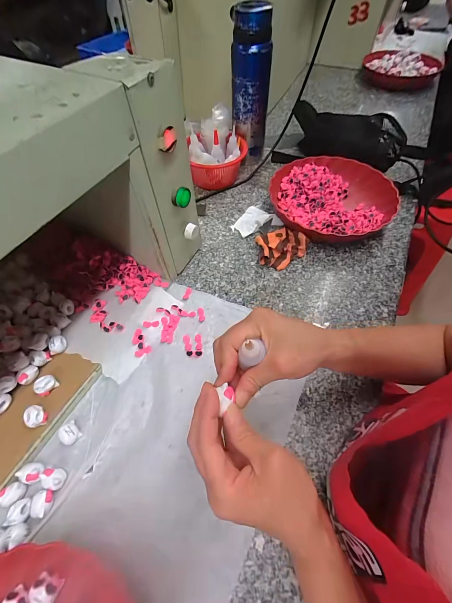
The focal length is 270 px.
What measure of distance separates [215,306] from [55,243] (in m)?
0.307

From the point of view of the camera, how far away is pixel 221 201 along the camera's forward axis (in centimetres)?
61.4

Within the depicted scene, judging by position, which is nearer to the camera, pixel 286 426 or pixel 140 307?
pixel 286 426

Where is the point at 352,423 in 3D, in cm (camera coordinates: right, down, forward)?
(16.5, 15.8, 35.4)

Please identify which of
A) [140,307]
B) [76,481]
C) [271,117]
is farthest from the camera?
[271,117]

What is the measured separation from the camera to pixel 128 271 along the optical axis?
46.5 cm

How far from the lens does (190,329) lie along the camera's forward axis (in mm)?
435

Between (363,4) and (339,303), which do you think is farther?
(363,4)

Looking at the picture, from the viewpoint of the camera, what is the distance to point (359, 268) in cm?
49.6

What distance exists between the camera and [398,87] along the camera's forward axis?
35.91 inches

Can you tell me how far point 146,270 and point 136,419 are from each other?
0.239 m

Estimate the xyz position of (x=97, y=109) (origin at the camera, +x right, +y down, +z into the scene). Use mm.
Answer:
(-113, -169, 241)

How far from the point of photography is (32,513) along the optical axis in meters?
0.296

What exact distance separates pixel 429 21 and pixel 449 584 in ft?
7.143

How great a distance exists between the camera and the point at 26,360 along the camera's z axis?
374 millimetres

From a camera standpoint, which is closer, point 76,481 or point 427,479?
point 427,479

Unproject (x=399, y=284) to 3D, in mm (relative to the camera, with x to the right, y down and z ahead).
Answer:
(303, -30, 475)

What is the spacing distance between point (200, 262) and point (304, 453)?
13.67 inches

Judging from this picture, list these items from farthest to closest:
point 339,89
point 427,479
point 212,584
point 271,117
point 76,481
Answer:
point 339,89 > point 271,117 > point 76,481 > point 212,584 > point 427,479

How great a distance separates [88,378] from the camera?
38.3 cm

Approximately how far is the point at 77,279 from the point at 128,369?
0.179m

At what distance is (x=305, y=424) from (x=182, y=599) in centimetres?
21.6

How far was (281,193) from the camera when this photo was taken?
1.967ft
